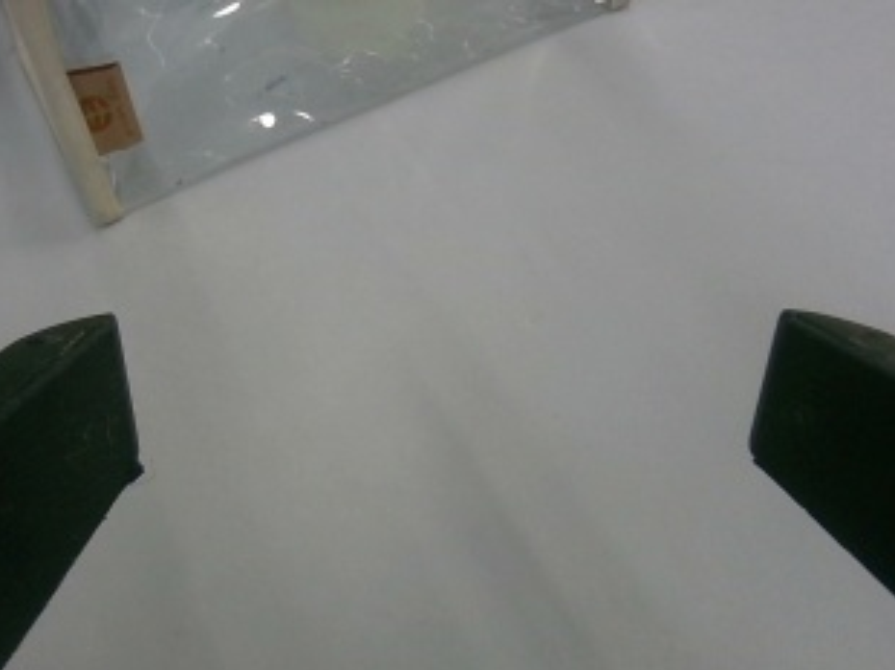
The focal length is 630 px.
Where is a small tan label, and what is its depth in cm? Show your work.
Position in the image: (105, 111)
Edge pixels: (93, 69), (120, 148)
Span in the image = √((120 − 93)² + (148 − 69)²) = 83 px
Physical span ≈ 2.9 cm
Depth = focal length × physical span ÷ span in the image = 630 × 2.9 ÷ 83 = 22.0 cm
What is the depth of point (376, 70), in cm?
27.6
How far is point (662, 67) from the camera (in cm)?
26.8
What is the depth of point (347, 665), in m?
0.171
